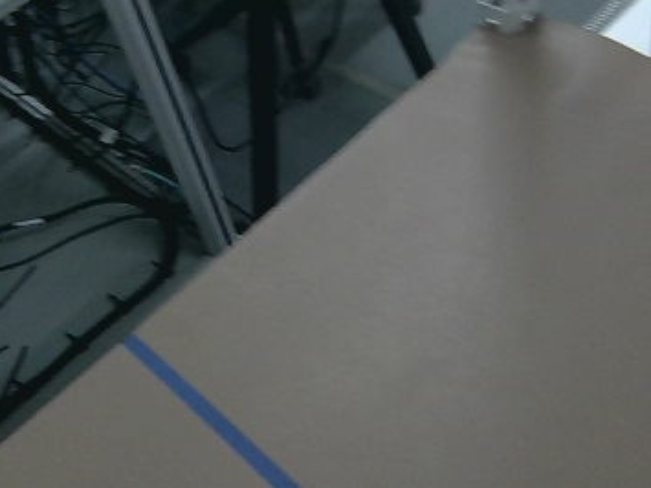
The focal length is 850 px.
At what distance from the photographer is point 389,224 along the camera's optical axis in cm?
57.9

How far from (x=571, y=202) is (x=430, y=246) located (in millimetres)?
95

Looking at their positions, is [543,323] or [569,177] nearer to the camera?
[543,323]

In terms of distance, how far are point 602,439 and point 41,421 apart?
1.061 ft

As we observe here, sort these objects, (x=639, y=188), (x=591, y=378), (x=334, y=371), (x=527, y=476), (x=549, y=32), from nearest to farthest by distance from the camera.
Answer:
(x=527, y=476)
(x=591, y=378)
(x=334, y=371)
(x=639, y=188)
(x=549, y=32)

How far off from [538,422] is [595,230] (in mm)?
143

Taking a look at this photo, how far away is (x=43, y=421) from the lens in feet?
1.71

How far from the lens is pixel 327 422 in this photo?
1.589 feet

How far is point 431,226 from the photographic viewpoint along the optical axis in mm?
570

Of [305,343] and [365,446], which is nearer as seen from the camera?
[365,446]

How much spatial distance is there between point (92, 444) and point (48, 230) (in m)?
1.15

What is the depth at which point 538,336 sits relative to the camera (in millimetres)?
497

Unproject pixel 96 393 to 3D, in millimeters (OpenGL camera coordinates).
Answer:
(-143, -93, -528)

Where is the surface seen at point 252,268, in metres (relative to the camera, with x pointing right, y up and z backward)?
(-0.050, -0.017, -0.577)

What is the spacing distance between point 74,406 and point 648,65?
47.0 centimetres

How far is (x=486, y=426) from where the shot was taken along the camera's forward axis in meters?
0.46

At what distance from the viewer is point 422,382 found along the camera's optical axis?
19.31 inches

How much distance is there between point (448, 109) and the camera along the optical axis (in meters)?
0.65

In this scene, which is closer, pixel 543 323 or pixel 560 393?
pixel 560 393

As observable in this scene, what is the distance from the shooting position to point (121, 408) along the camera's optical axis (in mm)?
517

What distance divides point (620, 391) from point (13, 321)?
3.905ft

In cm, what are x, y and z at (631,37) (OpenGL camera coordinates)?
(24.7, 16.8, -69.7)

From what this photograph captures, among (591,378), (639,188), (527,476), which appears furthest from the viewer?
(639,188)
